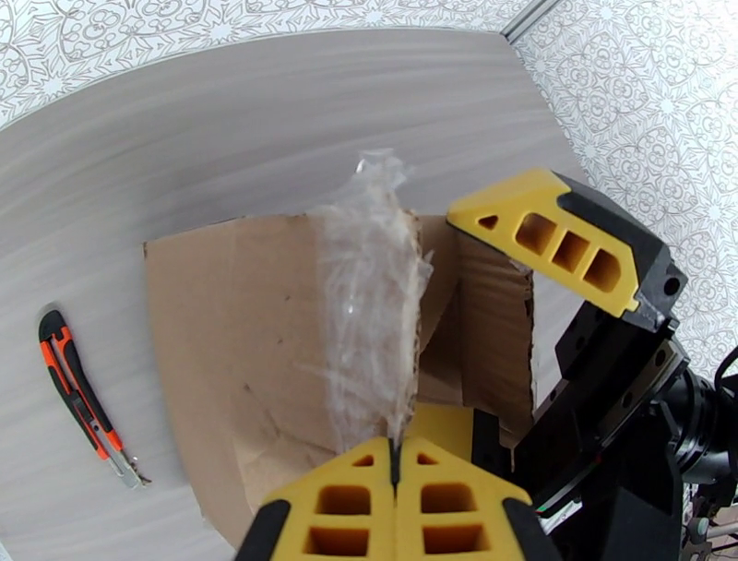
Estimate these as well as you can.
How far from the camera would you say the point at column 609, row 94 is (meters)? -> About 0.599 m.
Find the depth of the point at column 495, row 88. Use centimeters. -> About 59.9 cm.
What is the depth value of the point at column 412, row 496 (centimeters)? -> About 6.3 cm.
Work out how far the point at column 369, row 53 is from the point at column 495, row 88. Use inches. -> About 9.3 in.
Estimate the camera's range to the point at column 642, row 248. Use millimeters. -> About 94 mm.
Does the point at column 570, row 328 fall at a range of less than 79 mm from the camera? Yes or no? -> No.
